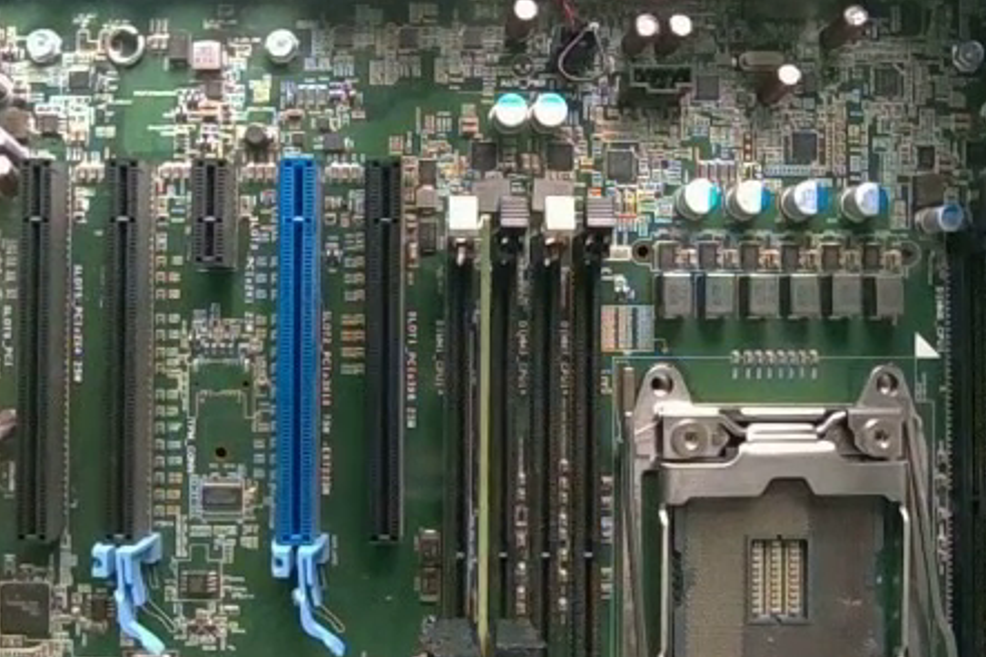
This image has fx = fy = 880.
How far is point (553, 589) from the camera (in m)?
0.212
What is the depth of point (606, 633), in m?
0.212
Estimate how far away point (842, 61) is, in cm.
21.9
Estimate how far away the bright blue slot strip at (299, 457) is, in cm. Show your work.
Real size ≈ 11.1 cm
Opposite edges: (284, 157), (309, 637)
Apparent size = √((309 - 284)² + (637 - 157)²) = 481 px
Distance = focal length · real size / apparent size = 880 · 11.1 / 481 = 20.3 cm
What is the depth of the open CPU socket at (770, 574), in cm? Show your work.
Real size ≈ 6.7 cm
Opposite edges: (659, 574), (929, 574)
Apparent size = 929 - 659 = 270 px
Distance = focal length · real size / apparent size = 880 · 6.7 / 270 = 21.8 cm
